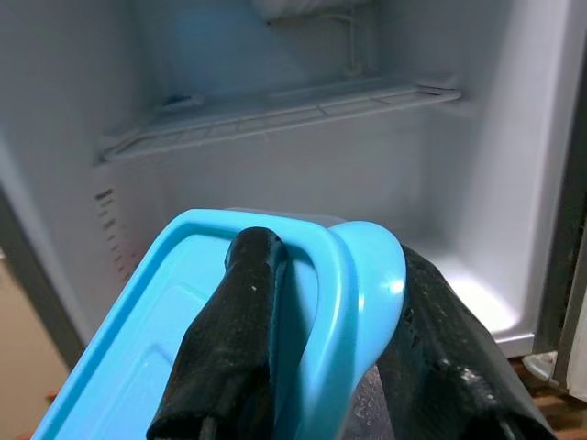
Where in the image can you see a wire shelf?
[275,114]

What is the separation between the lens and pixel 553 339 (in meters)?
0.302

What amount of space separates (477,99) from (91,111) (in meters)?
0.347

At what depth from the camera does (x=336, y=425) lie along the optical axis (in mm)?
65

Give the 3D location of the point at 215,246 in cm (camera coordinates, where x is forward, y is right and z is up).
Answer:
(14.0, -3.0, -1.2)

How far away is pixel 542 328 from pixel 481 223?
0.330 ft

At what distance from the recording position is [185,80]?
1.740 feet

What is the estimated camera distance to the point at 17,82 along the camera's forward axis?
9.86 inches

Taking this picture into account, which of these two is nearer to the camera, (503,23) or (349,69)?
(503,23)

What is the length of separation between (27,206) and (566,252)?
38.1cm

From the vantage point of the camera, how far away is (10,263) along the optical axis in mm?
269

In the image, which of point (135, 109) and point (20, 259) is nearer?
point (20, 259)

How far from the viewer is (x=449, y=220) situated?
1.335ft

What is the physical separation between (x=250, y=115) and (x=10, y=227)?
24.8cm

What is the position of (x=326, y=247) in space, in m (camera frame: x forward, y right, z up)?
(0.084, 0.007, -0.007)

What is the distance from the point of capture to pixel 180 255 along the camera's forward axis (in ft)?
0.496

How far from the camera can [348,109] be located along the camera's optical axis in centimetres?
36.8
